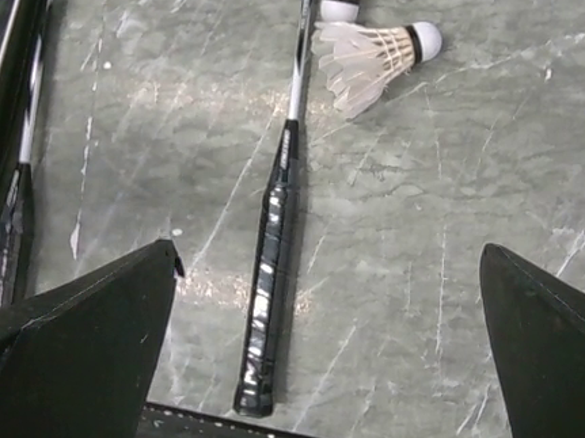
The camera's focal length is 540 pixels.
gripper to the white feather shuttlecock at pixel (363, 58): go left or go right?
To grasp the white feather shuttlecock at pixel (363, 58), the jaws have to slide right.
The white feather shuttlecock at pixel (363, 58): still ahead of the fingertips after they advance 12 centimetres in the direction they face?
Yes
